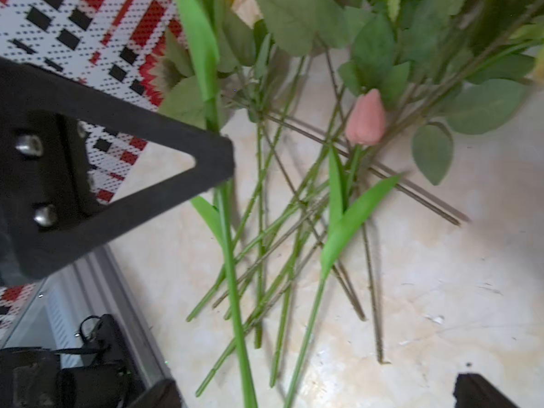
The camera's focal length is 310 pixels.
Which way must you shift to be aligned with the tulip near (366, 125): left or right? My answer: right.
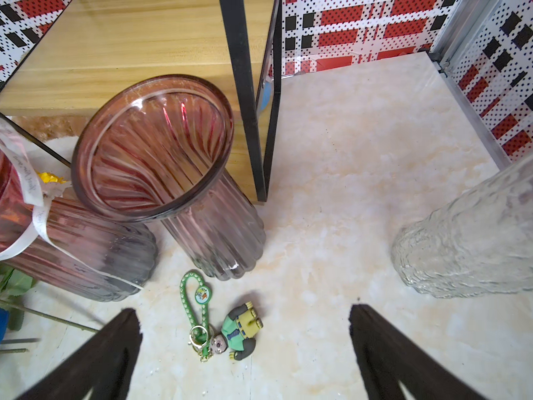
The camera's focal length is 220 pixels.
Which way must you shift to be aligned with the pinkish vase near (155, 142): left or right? My answer: left.
